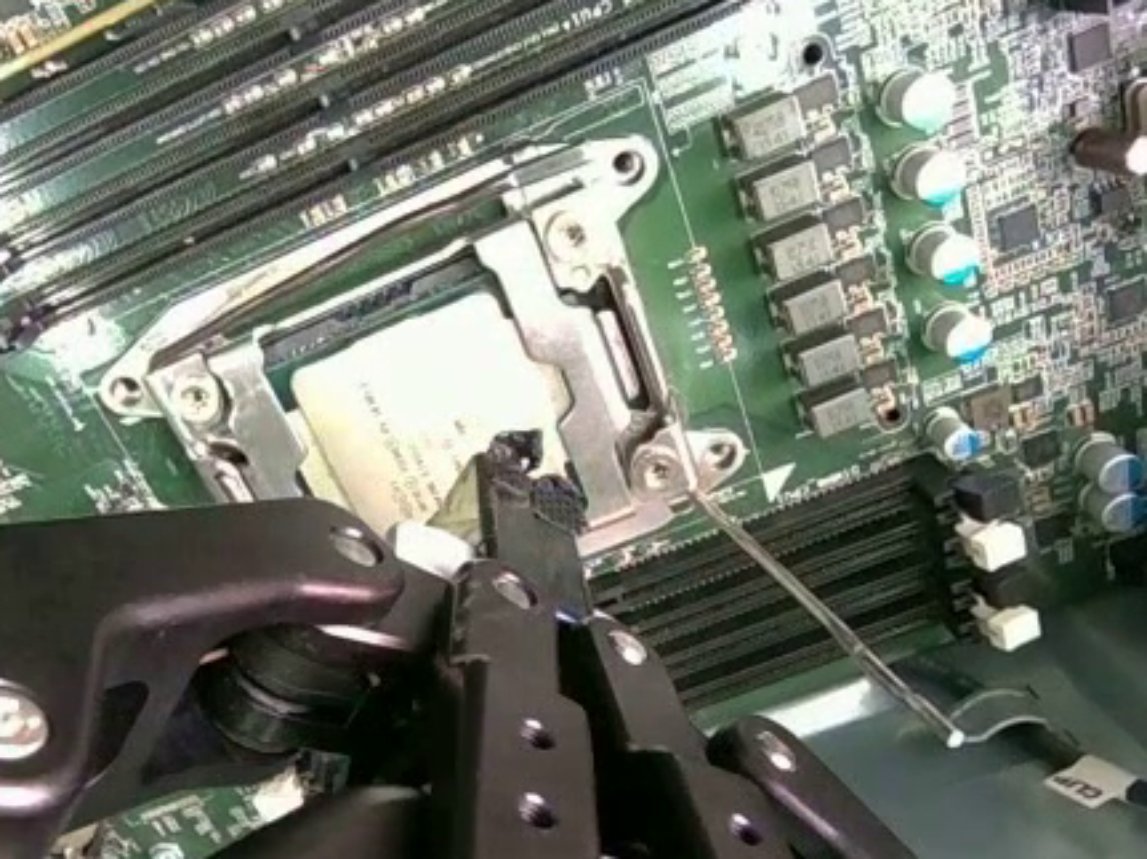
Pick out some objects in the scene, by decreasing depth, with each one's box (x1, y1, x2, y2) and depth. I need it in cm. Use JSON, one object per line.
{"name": "cylindrical capacitor", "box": [1075, 433, 1147, 495], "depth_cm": 19.3}
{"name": "cylindrical capacitor", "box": [923, 407, 982, 468], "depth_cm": 19.0}
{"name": "white cable label", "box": [1043, 755, 1136, 808], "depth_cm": 18.6}
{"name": "cylindrical capacitor", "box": [923, 303, 993, 362], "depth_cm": 17.9}
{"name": "cylindrical capacitor", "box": [907, 223, 982, 285], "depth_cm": 17.1}
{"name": "cylindrical capacitor", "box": [892, 144, 966, 207], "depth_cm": 16.5}
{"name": "cylindrical capacitor", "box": [878, 69, 958, 136], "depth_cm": 16.0}

